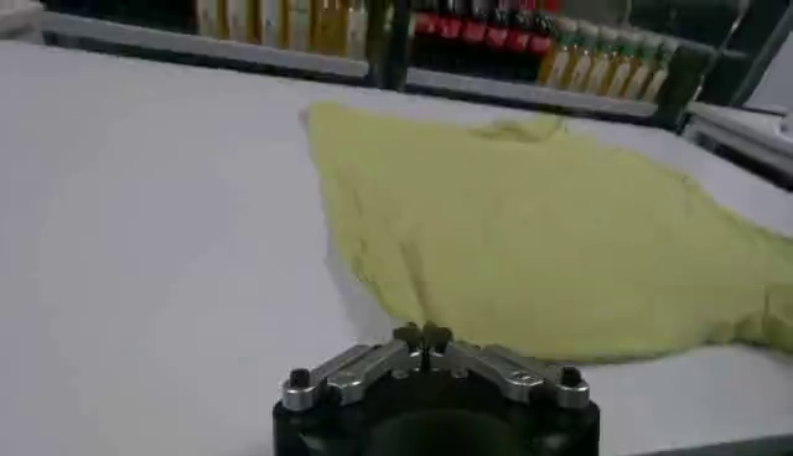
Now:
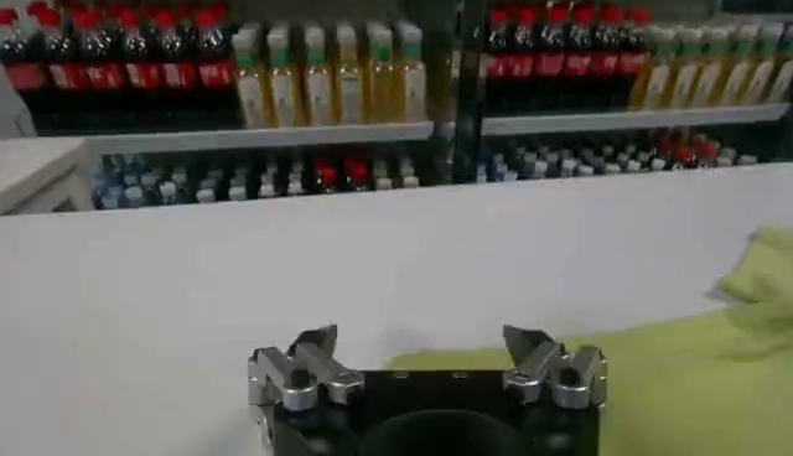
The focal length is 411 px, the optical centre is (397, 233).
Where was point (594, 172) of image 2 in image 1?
hidden
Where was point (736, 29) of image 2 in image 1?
[627, 34]
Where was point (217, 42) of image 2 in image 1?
out of view
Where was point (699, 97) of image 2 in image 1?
[591, 86]
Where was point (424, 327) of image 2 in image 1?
[300, 141]
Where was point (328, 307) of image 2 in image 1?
[240, 124]
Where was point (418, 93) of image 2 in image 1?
[358, 35]
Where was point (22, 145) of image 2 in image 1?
out of view
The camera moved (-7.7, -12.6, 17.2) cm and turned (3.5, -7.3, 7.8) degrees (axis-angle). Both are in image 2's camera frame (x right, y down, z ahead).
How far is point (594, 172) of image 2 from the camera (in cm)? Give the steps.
Same point in image 1: hidden, so can't triangulate
Depth ≈ 114.5 cm
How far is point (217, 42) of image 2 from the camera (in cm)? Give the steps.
Same point in image 1: out of view, so can't triangulate
Depth ≈ 83.4 cm
